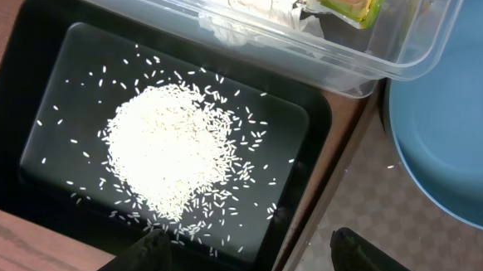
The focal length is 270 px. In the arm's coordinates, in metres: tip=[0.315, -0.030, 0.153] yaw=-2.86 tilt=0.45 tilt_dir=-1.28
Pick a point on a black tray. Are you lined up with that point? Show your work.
Black tray: at (27, 191)
Going straight down, the gripper lands at: (247, 182)
Offset right in the image ≈ -0.215 m
Offset up in the image ≈ -0.013 m
Image right, in the arm's axes = (cos(yaw), sin(yaw)) = (cos(-2.86), sin(-2.86)) = (-0.961, -0.278)
Image up, in the arm's axes = (-sin(yaw), cos(yaw)) = (0.278, -0.961)
Move = offset right × image right + offset up × image up = -0.215 × (-0.961, -0.278) + (-0.013) × (0.278, -0.961) = (0.203, 0.072) m
New position = tip + move = (0.315, -0.030) + (0.203, 0.072) = (0.518, 0.042) m
Distance to move = √(0.203² + 0.072²) = 0.215 m
Lined up (within 0.02 m)? 0.215 ≥ 0.02, so no
